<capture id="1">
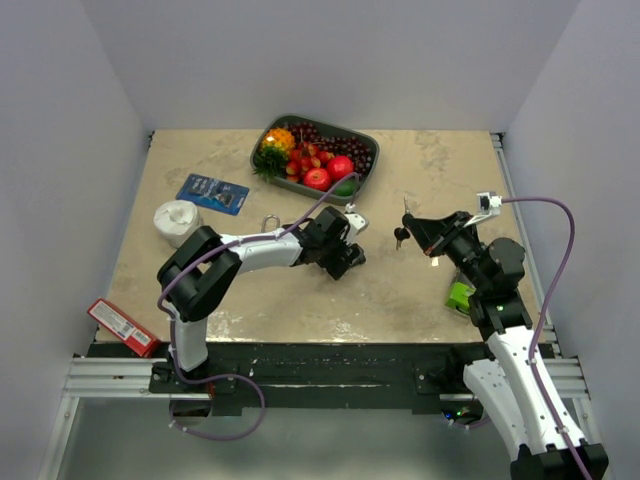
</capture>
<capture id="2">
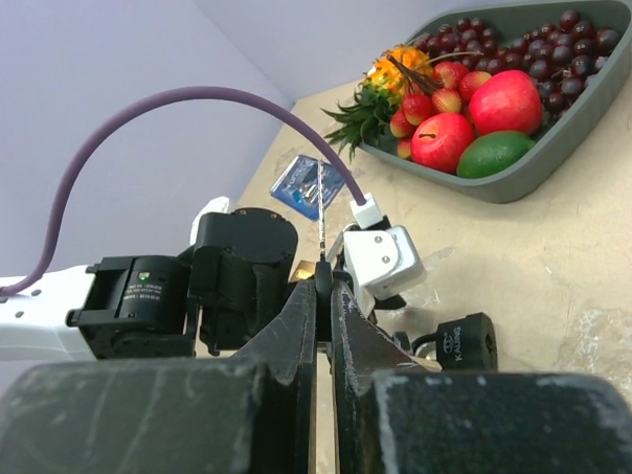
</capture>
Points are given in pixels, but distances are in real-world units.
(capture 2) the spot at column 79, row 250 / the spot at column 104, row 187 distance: 125 mm
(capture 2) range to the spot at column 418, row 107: 501 mm
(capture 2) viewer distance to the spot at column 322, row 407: 466 mm
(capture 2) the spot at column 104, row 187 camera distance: 784 mm
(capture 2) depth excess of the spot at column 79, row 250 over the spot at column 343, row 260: 416 mm
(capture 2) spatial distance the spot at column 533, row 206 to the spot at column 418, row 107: 183 mm
